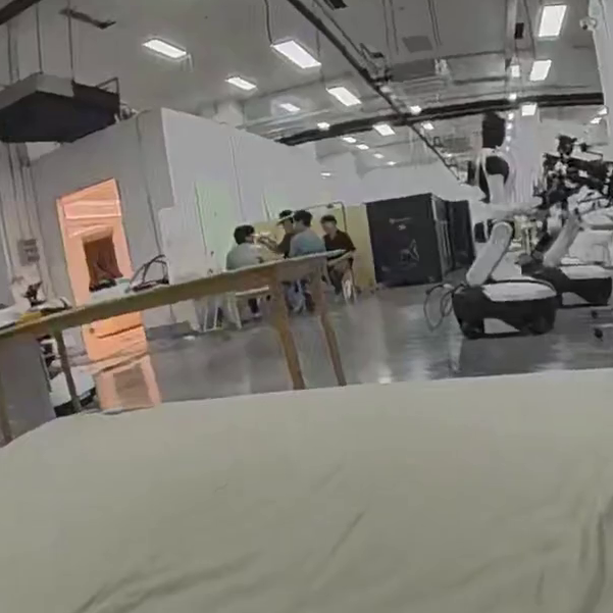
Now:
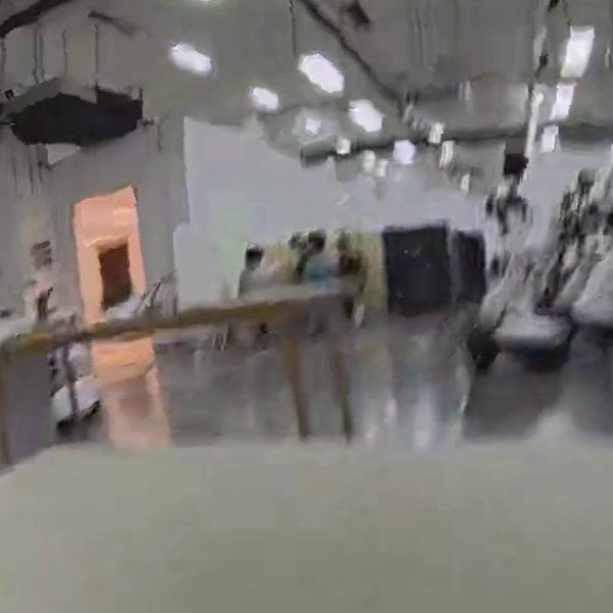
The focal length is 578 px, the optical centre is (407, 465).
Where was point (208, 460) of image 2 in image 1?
[196, 412]
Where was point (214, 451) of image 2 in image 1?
[202, 404]
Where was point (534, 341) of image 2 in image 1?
[522, 300]
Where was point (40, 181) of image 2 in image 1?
[22, 178]
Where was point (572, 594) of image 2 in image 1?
[556, 491]
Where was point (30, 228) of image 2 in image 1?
[14, 226]
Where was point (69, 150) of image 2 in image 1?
[49, 147]
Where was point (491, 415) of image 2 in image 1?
[482, 377]
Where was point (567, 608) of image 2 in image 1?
[552, 502]
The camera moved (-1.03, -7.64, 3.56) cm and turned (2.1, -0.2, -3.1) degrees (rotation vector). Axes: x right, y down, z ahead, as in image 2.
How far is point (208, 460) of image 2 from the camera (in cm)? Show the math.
In image 1: (196, 412)
Lens distortion: too large to triangulate
Depth ~ 117.5 cm
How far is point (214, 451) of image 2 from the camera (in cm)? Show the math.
In image 1: (202, 404)
Lens distortion: too large to triangulate
Depth ~ 122.0 cm
